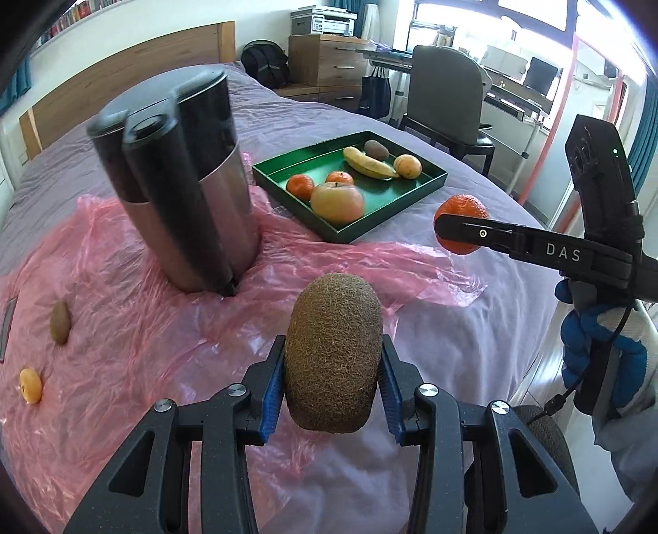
Tell me the distance from the viewpoint to the chair located at (446, 103). -> Its depth is about 84.3 centimetres.
Okay, the pink plastic sheet located at (144, 337) versus the brown kiwi located at (333, 353): which one's closer to the camera? -> Looks like the brown kiwi.
What gripper opening do I need for the brown kiwi located at (333, 353)? -> That'd be about 3.9 centimetres.
